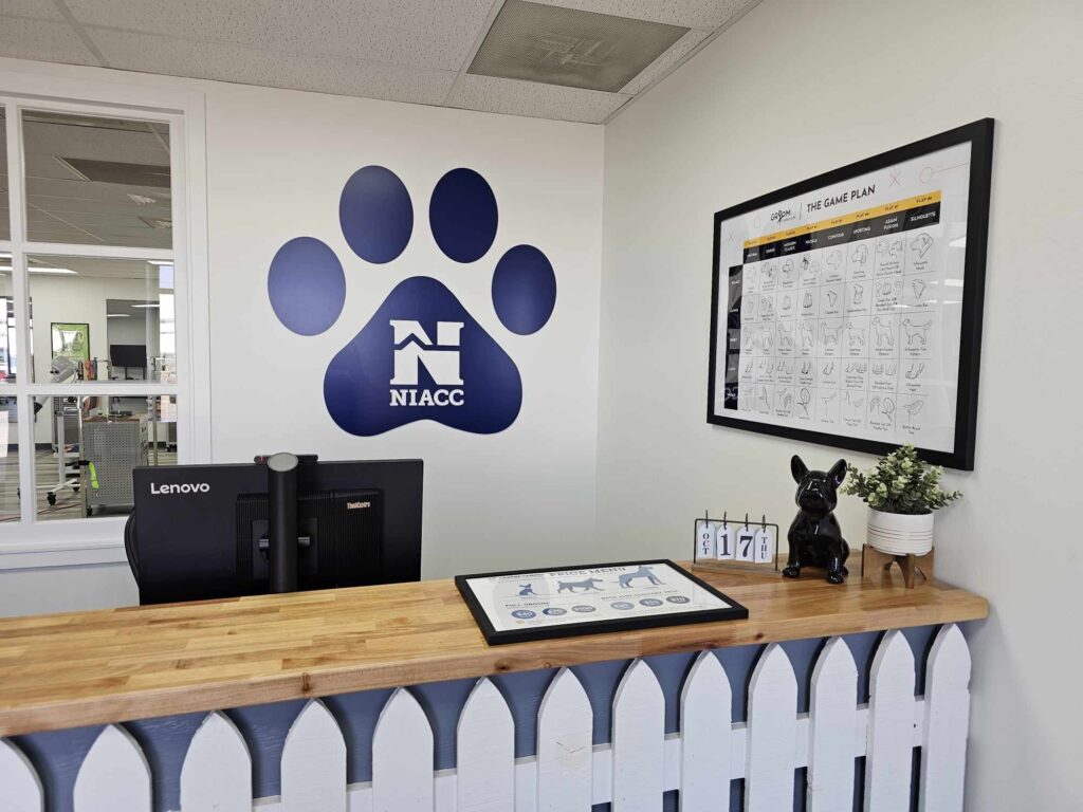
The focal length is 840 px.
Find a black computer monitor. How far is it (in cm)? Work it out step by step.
Location: (235, 517)
Endpoints: (125, 537), (419, 517)
Size in pixels = sqrt((419 - 125)^2 + (537 - 517)^2) = 295 px
Actual size ≈ 50.9 cm
Depth = focal length * actual size / size in pixels = 840 * 50.9 / 295 = 144.9 cm
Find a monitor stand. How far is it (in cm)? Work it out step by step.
Location: (282, 521)
Endpoints: (281, 454), (282, 591)
Size in pixels = sqrt((282 - 281)^2 + (591 - 454)^2) = 137 px
Actual size ≈ 23.0 cm
Depth = focal length * actual size / size in pixels = 840 * 23.0 / 137 = 141.0 cm
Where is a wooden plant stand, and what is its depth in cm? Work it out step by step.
Location: (904, 563)
Endpoints: (861, 560), (932, 569)
Size in pixels = sqrt((932 - 861)^2 + (569 - 560)^2) = 72 px
Actual size ≈ 12.0 cm
Depth = focal length * actual size / size in pixels = 840 * 12.0 / 72 = 140.0 cm
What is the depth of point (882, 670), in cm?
132.3
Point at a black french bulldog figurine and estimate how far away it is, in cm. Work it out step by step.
Location: (817, 523)
Endpoints: (815, 471), (828, 583)
Size in pixels = sqrt((828 - 815)^2 + (583 - 471)^2) = 113 px
Actual size ≈ 19.1 cm
Depth = focal length * actual size / size in pixels = 840 * 19.1 / 113 = 142.0 cm
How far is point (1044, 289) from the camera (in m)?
1.264
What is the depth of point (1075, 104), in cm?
122.4
